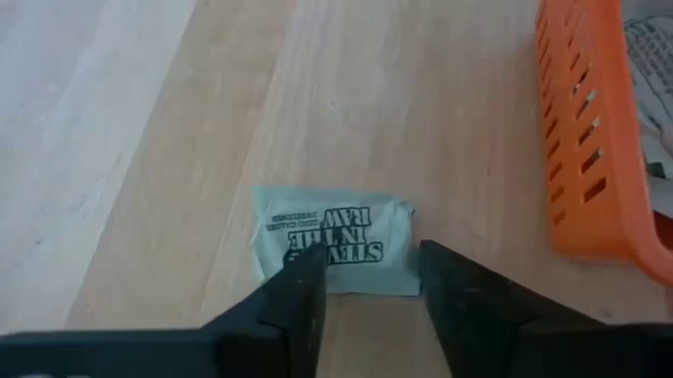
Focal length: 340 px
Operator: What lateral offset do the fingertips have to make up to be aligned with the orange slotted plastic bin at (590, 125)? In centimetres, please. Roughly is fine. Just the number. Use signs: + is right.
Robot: 4
